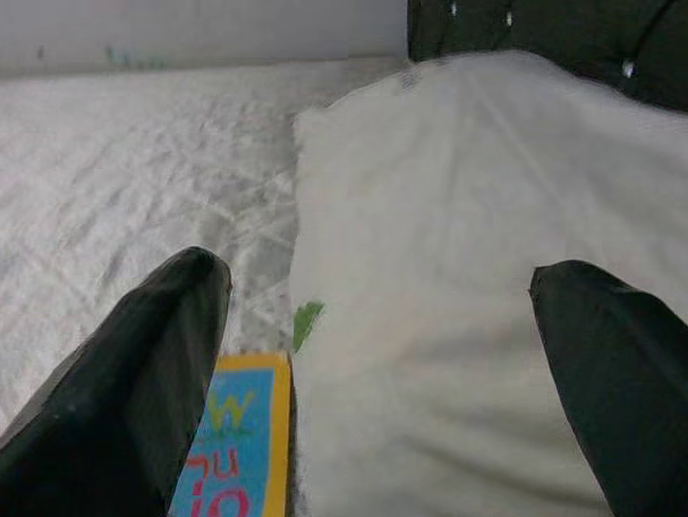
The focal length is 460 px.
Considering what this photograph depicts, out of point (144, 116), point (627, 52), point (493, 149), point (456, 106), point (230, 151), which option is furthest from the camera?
point (144, 116)

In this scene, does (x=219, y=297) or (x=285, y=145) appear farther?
(x=285, y=145)

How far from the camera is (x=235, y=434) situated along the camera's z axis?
0.324 metres

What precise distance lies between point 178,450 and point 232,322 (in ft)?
1.176

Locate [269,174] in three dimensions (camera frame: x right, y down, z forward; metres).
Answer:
(-0.112, -0.126, 0.694)

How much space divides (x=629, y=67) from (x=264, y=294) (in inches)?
15.84

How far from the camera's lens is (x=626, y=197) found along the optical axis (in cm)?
23.1

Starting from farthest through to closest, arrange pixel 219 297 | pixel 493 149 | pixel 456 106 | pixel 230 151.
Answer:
pixel 230 151
pixel 456 106
pixel 493 149
pixel 219 297

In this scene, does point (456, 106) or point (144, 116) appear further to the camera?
point (144, 116)

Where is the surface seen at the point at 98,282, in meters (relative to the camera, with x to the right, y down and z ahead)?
(-0.254, 0.025, 0.477)

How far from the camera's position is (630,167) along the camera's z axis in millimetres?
247

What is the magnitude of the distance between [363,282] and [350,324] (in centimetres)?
2.7

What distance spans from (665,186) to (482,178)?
9.2 cm

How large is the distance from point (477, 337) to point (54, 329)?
38.6 centimetres

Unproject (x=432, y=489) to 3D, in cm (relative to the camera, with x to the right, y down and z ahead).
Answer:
(3.8, 10.0, 19.9)

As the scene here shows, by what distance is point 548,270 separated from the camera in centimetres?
10.3

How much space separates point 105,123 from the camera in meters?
0.928

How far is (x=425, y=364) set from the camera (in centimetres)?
21.4

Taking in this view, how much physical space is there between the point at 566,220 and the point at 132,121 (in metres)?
0.919

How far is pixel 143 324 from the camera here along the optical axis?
68 millimetres

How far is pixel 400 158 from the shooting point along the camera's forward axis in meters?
0.335

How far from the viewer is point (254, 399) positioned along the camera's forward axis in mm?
348
